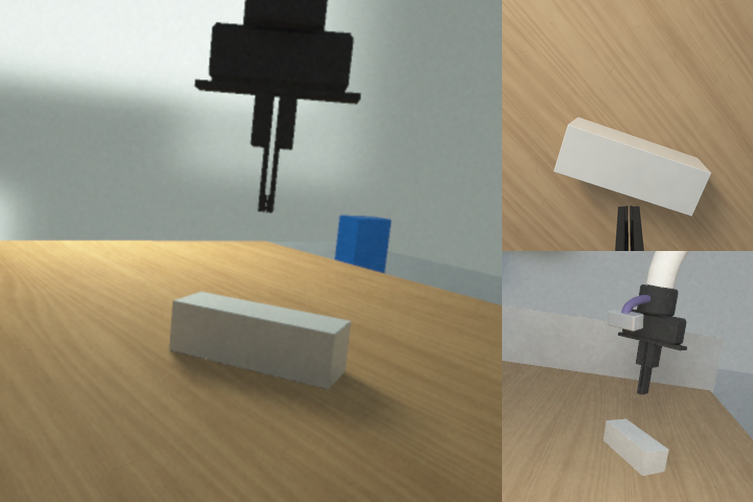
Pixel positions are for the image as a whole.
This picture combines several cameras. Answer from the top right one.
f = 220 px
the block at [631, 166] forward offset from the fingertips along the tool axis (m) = 0.084
